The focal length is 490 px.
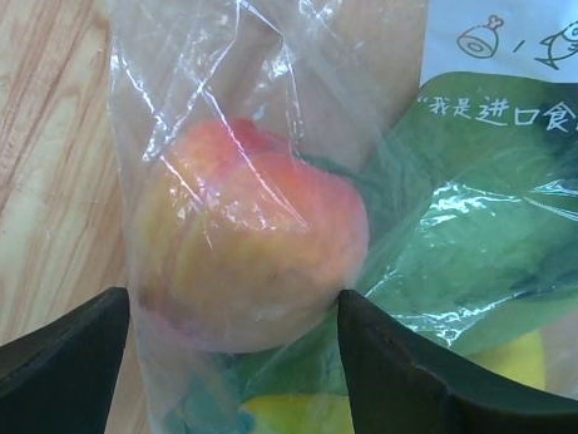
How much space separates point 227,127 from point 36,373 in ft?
0.279

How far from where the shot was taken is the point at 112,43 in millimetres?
164

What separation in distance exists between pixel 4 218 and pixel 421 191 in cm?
15.2

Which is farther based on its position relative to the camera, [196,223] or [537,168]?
[537,168]

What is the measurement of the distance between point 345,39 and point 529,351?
0.456ft

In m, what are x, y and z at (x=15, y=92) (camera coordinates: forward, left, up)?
(0.159, 0.092, 0.042)

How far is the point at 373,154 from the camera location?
0.195 metres

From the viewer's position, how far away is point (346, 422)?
0.498 ft

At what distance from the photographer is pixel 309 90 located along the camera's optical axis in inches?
7.48

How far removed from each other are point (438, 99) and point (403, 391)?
3.66 inches

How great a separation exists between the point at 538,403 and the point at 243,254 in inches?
3.08

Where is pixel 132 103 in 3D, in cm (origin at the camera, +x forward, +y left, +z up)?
(17.1, 5.6, 4.0)

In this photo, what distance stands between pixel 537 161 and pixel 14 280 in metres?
0.185

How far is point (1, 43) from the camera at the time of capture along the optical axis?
0.154 m

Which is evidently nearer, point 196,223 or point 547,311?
point 196,223

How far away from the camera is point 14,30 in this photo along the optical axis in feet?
0.506

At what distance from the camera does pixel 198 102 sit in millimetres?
178

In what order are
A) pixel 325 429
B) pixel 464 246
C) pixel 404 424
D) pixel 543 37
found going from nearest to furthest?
pixel 404 424 → pixel 543 37 → pixel 325 429 → pixel 464 246

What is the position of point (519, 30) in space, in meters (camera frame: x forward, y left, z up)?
(0.125, -0.056, 0.045)

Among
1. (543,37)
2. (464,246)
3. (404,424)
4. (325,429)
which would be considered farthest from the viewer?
(464,246)

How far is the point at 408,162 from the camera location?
18.6cm

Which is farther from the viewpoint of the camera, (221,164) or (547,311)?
(547,311)

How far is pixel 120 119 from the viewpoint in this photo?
17.2 cm
